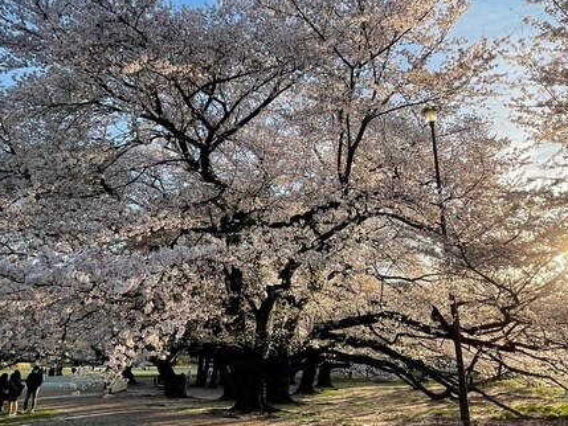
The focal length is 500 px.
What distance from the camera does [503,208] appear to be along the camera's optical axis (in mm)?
9338

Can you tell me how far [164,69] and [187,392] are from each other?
20882 mm

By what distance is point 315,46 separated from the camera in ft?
32.0

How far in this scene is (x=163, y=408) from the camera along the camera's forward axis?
17.9 metres

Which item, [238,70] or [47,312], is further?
[238,70]

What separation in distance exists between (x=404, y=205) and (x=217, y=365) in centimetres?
2088

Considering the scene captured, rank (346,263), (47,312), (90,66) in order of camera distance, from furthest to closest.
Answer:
(346,263), (90,66), (47,312)

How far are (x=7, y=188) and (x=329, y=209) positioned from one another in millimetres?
6422

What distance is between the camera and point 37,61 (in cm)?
996

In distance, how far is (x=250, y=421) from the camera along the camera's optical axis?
1312 cm

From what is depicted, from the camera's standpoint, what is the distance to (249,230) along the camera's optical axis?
10.6 meters

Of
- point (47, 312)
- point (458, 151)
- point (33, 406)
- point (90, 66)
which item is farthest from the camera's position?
point (33, 406)

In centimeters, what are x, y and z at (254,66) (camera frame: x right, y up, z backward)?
(-54, 281, -995)

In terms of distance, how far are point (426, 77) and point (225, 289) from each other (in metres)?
6.60

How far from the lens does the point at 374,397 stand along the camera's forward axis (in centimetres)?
2136

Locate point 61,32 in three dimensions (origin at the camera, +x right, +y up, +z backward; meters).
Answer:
(-3.81, 3.10, -9.14)

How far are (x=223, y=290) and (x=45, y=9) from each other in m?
6.56

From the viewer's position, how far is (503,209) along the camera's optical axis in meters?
9.34

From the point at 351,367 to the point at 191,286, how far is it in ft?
43.7

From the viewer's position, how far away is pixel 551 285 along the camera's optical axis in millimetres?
9466

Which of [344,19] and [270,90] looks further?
[270,90]

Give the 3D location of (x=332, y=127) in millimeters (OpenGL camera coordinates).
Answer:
(1217, 2065, -12320)

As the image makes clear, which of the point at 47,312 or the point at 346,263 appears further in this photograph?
the point at 346,263
